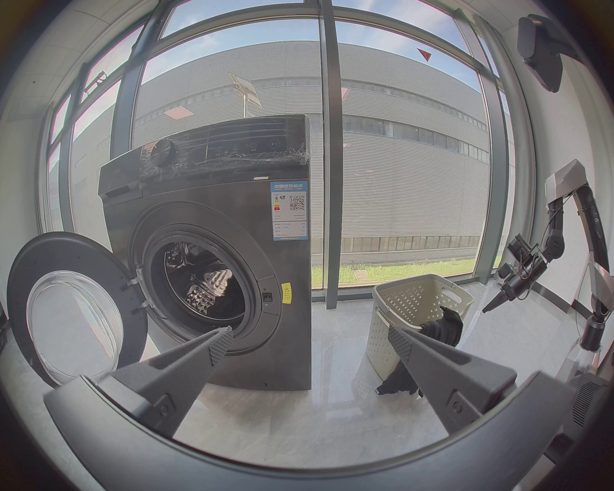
(1) Would you say the point at x=375, y=343 sits under 35 cm away from the camera?
Options: No | Yes
Solution: No
(2) the depth at the point at x=348, y=274?
Options: 62.1 cm | 34.6 cm | 111.3 cm | 199.7 cm
Solution: 111.3 cm
(3) camera to the point at x=360, y=276 distance pls
Options: 112.4 cm | 78.5 cm
Solution: 112.4 cm
(4) How far is the point at x=245, y=217 from me, looking through this camera?
Options: 30.6 cm | 18.4 cm | 51.0 cm
Solution: 30.6 cm
(5) Distance of the point at x=421, y=282 from the lens?
Options: 625.4 cm | 296.4 cm | 66.6 cm | 140.5 cm
Solution: 66.6 cm
(6) Given 60 cm, is the point at x=247, y=251 nearer the camera than that?
Options: Yes | No
Solution: Yes
